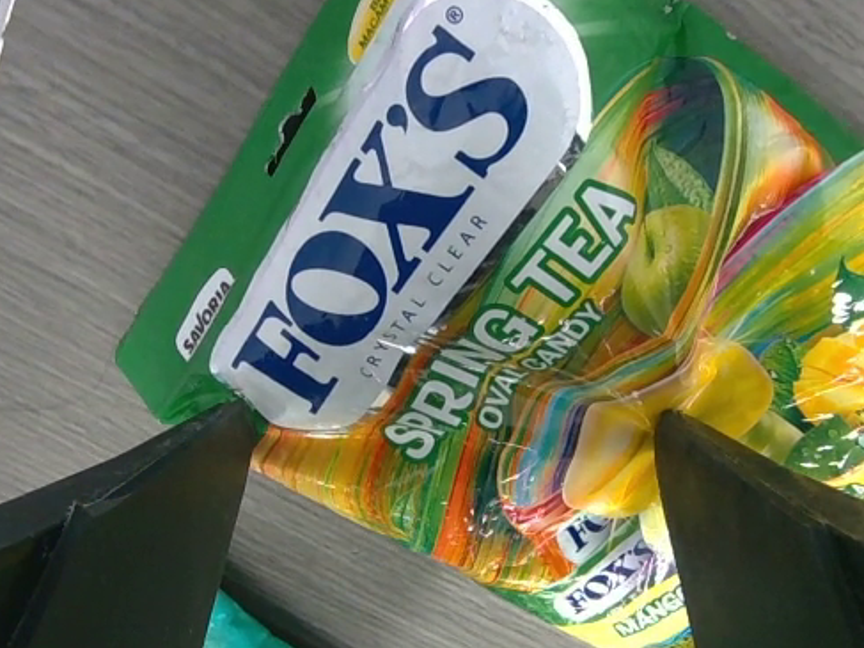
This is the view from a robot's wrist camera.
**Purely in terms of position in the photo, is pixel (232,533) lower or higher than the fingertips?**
lower

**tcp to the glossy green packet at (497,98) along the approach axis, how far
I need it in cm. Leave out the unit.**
2.0

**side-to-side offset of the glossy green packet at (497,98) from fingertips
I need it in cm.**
0.8 right

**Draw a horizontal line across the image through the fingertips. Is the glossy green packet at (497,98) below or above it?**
above

